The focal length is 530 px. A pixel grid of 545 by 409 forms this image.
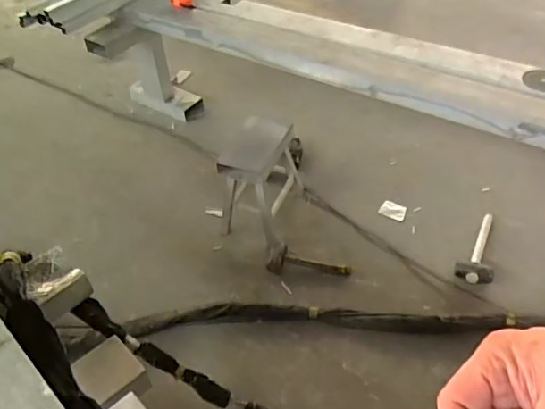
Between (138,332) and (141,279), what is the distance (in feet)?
1.14

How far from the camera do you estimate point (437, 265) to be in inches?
67.43

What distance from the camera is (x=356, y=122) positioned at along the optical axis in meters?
1.90

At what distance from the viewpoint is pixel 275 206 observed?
68.78 inches

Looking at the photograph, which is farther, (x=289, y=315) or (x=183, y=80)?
(x=183, y=80)

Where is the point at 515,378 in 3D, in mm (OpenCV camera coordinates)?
(125, 89, 272)

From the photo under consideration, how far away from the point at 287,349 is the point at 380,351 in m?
0.26

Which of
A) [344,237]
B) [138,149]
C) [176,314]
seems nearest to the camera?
[176,314]

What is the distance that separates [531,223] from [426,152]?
0.41 metres

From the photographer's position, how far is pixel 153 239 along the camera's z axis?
180.6cm

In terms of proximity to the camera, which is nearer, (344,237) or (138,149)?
(344,237)

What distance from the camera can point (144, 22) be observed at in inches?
76.86

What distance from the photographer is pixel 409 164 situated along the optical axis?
1.86 metres

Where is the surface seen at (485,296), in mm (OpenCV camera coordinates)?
(611, 262, 1518)

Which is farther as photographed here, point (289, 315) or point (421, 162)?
point (421, 162)

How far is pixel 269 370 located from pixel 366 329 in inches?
11.87

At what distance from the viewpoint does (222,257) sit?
1.68m

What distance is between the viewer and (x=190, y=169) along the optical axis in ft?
6.56

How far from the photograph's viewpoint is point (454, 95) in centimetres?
143.2

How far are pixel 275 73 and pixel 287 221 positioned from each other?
524 mm

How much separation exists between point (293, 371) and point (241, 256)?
16.63 inches

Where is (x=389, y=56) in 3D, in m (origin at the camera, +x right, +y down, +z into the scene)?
(0.353, -0.444, 1.591)

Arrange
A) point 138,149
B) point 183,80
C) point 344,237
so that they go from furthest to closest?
point 183,80 → point 138,149 → point 344,237
